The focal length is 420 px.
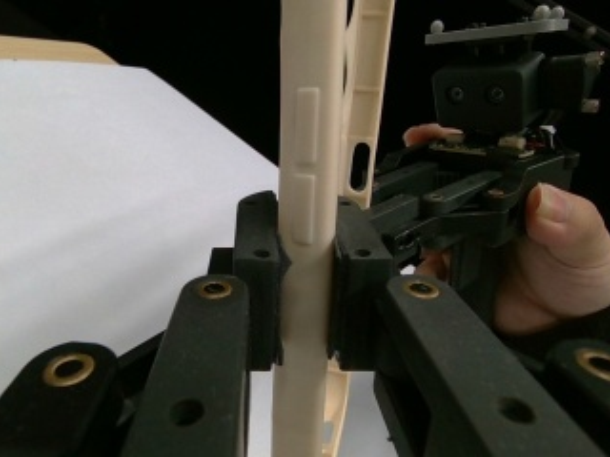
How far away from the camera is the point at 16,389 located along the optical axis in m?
0.05

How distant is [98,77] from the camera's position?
0.45 meters

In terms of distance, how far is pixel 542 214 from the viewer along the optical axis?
174 millimetres

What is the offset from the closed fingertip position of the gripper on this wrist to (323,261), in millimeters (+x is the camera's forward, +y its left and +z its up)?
(-24, -4, -5)

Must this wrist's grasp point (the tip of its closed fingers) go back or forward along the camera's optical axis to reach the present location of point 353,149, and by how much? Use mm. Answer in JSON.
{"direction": "forward", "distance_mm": 25}

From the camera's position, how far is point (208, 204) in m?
0.38

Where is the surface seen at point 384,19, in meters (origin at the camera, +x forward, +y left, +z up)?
(0.125, -0.023, 0.062)

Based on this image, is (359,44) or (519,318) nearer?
(359,44)

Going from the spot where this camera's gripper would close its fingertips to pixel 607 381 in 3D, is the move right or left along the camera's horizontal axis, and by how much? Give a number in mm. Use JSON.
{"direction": "right", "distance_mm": 42}

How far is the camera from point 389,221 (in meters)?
0.15

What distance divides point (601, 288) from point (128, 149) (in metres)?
0.36

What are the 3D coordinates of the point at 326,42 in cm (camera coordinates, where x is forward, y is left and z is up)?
(7.5, -0.4, 3.4)

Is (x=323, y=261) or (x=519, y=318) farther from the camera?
(x=519, y=318)

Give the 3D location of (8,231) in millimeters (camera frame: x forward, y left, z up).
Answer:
(238, 182, -2)

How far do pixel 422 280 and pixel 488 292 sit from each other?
15.8cm

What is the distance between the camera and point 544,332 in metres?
0.24

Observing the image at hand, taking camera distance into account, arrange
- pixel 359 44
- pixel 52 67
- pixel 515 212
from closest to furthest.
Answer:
pixel 359 44
pixel 515 212
pixel 52 67

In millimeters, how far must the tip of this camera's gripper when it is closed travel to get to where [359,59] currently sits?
58

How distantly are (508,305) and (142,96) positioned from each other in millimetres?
429

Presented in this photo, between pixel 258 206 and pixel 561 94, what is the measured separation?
0.16 meters

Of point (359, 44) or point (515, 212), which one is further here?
point (515, 212)

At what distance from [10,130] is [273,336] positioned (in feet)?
1.08

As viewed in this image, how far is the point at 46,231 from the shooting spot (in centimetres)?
25.3

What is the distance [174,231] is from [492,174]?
9.21 inches

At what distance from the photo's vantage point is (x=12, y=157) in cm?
28.4

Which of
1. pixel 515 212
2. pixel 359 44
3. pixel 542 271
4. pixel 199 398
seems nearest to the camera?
pixel 199 398

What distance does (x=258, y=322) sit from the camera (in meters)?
0.08
